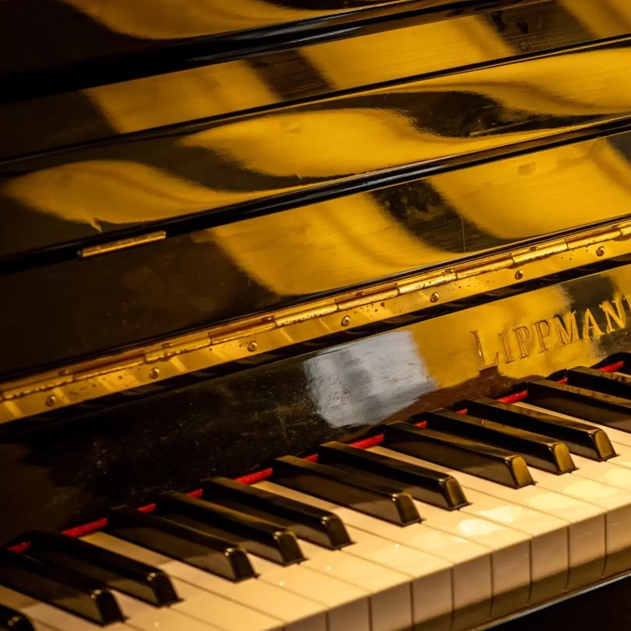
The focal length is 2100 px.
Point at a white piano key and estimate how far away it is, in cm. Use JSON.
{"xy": [546, 504], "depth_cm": 94.9}
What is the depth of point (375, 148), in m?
1.066
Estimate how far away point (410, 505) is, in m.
0.941
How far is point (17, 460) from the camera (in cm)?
95.7
